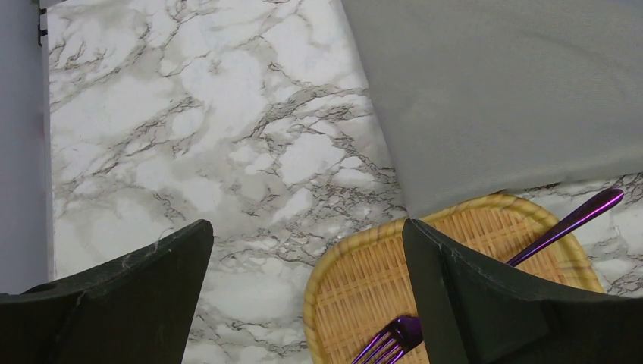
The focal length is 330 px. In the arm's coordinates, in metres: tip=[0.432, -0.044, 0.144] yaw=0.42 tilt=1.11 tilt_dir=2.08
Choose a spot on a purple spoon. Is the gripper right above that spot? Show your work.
Purple spoon: at (608, 197)
Where the gripper would land: (338, 240)
Gap right in the image ≈ 0.175 m
Gap up in the image ≈ 0.022 m
Image right, in the arm's axes = (cos(yaw), sin(yaw)) = (cos(0.42), sin(0.42)) = (0.913, 0.408)
Image up, in the arm's axes = (-sin(yaw), cos(yaw)) = (-0.408, 0.913)
Move = gap right × image right + gap up × image up = 0.175 × (0.913, 0.408) + 0.022 × (-0.408, 0.913) = (0.151, 0.091) m
Target = tip + move = (0.432, -0.044) + (0.151, 0.091) = (0.583, 0.047) m
Length of the move = √(0.151² + 0.091²) = 0.176 m
Lined up (within 0.02 m)? 0.176 ≥ 0.02, so no
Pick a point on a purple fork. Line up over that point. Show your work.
Purple fork: at (398, 337)
Where the gripper would land: (338, 240)
Gap right in the image ≈ 0.040 m
Gap up in the image ≈ -0.070 m
Image right, in the arm's axes = (cos(yaw), sin(yaw)) = (cos(0.42), sin(0.42)) = (0.913, 0.408)
Image up, in the arm's axes = (-sin(yaw), cos(yaw)) = (-0.408, 0.913)
Move = gap right × image right + gap up × image up = 0.040 × (0.913, 0.408) + (-0.070) × (-0.408, 0.913) = (0.065, -0.048) m
Target = tip + move = (0.432, -0.044) + (0.065, -0.048) = (0.497, -0.092) m
Length of the move = √(0.065² + (-0.048)²) = 0.081 m
Lined up to begin with (within 0.02 m)? 0.081 ≥ 0.02, so no
